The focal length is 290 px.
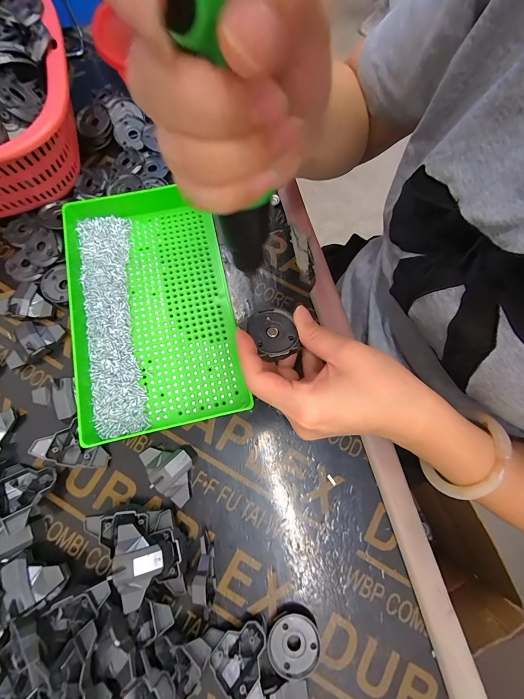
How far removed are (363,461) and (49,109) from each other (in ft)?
1.402

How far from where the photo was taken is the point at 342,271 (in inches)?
18.26

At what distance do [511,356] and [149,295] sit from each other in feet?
1.017

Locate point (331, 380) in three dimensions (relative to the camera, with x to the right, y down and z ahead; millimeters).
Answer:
(47, 21, 193)

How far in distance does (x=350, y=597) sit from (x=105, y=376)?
29.4cm

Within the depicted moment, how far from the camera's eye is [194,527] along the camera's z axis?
260 mm

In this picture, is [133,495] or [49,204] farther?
[49,204]

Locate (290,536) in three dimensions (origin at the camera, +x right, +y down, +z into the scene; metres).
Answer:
(0.026, 0.170, 0.260)

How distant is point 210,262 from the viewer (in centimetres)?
31.2

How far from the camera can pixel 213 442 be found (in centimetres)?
27.8

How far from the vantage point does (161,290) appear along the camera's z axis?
301 mm

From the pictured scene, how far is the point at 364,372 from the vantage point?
0.615ft

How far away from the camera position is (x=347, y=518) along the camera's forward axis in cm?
26.3

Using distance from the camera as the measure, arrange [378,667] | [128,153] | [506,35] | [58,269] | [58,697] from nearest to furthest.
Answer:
1. [506,35]
2. [58,697]
3. [378,667]
4. [58,269]
5. [128,153]

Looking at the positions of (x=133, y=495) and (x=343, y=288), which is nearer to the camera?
(x=133, y=495)

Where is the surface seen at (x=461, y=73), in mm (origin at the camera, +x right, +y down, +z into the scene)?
(136, -188, 196)

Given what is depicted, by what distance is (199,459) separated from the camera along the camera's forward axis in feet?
0.896

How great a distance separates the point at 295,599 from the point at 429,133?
40.8 cm

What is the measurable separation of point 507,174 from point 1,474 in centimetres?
46.1

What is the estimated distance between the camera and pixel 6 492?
257mm

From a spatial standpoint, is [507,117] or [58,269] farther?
[58,269]

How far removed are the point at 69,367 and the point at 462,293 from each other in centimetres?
36.1

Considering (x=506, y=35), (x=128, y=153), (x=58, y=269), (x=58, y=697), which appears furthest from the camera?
(x=128, y=153)
